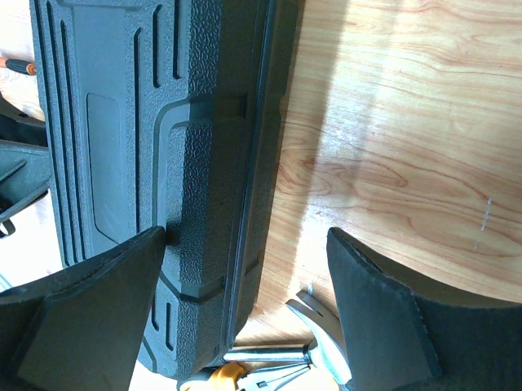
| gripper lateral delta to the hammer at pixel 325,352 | 44mm to the right |
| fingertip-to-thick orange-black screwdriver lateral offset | 233mm to the left |
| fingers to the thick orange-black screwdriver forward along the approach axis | 221mm |
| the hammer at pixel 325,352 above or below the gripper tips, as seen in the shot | below |
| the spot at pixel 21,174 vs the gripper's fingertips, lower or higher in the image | higher |
